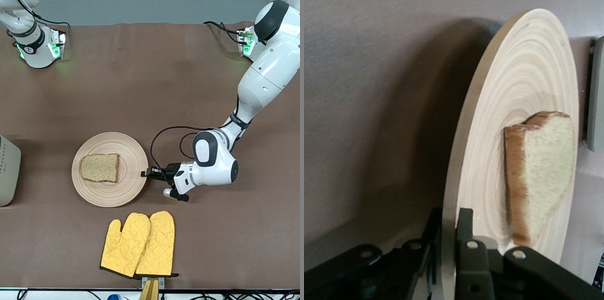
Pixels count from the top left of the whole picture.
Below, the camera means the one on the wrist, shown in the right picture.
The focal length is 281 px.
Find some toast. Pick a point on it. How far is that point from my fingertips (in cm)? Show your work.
Where the fingertips would meet: pixel (450, 235), depth ≈ 16.4 cm
Toast: pixel (546, 169), depth ≈ 28.4 cm
Ahead = object depth − fingertip depth = 28.4 − 16.4 = 12.0 cm
Right of the fingertips ≈ 9.0 cm
Down from the fingertips ≈ -2.2 cm
Distance = √(ahead² + right² + down²) = √(12.0² + 9.0² + (-2.2)²) = 15.2 cm
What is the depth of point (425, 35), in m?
0.179
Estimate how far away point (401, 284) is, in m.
0.087
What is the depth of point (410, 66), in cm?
17.1
